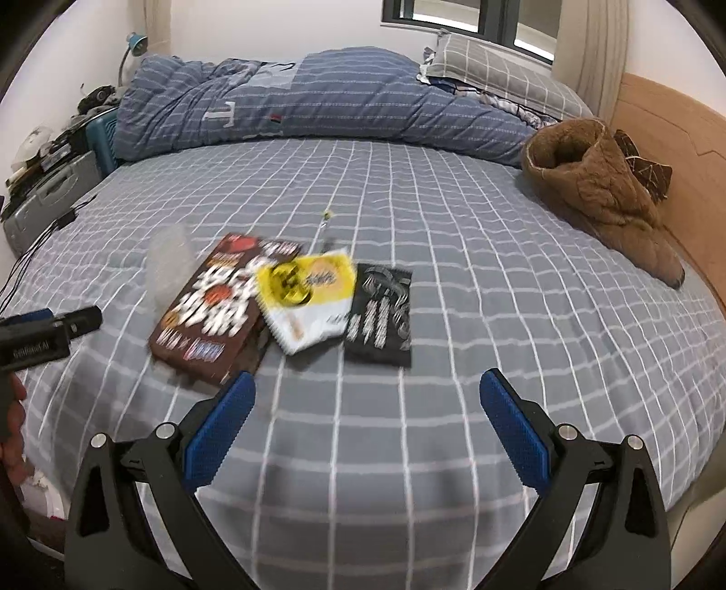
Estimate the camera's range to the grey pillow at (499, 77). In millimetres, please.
about 609 millimetres
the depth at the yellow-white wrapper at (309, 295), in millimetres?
about 236 millimetres
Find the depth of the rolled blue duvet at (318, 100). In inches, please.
about 24.6 inches
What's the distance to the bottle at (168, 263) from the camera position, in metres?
about 0.260 metres
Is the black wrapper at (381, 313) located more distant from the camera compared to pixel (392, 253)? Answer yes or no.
no
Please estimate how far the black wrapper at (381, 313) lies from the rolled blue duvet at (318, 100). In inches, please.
about 26.9 inches
